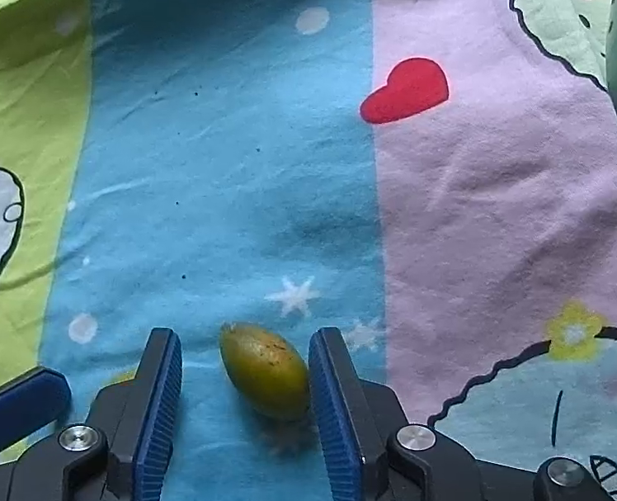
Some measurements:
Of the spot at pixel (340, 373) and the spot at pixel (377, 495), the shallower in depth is the spot at pixel (377, 495).
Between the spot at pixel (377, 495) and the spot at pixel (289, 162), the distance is 0.10 m.
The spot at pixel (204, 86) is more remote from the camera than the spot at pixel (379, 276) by 0.04 m.
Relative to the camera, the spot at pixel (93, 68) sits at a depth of 0.19 m.
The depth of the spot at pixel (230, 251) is 0.15 m.
